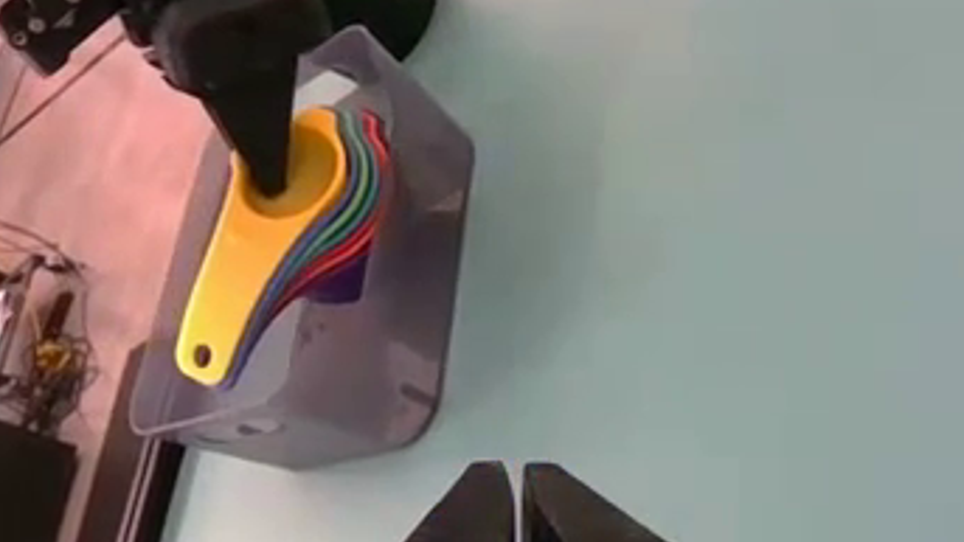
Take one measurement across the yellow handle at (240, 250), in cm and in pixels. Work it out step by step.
Real size ≈ 12.8 cm
Endpoints: (177, 350), (330, 110)
Size in pixels = √((330 - 177)² + (350 - 110)²) = 285 px
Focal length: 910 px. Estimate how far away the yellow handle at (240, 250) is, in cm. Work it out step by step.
Distance = focal length × real size / size in pixels = 910 × 12.8 / 285 = 40.9 cm
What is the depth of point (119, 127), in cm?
374.7
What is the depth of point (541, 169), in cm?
42.5
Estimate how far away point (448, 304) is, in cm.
42.8
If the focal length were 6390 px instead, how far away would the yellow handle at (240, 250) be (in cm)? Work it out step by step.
Distance = focal length × real size / size in pixels = 6390 × 12.8 / 285 = 287.0 cm
